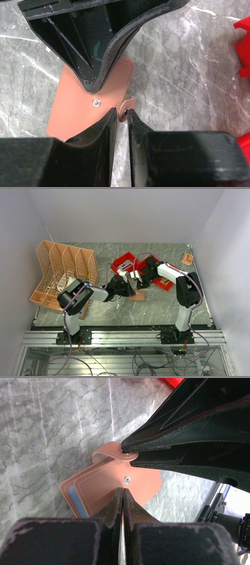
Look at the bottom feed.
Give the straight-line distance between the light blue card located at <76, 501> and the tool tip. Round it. 2 inches
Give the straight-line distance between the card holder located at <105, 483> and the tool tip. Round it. 1 inch
